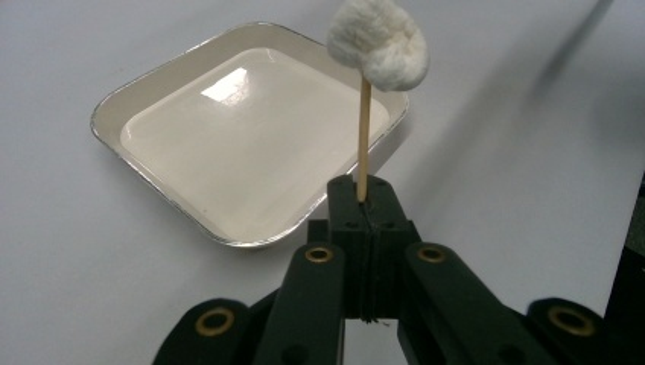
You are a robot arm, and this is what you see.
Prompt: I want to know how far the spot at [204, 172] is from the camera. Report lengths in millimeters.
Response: Its depth is about 189 mm.

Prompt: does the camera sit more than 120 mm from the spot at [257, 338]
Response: no

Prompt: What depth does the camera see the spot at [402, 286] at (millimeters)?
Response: 76 mm.

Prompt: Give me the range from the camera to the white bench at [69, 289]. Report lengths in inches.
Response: Looks like 5.9 in.

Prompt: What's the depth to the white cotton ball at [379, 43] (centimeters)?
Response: The white cotton ball at [379, 43] sits about 8.3 cm away.

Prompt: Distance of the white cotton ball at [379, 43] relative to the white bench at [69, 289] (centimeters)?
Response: Just about 16.9 cm.

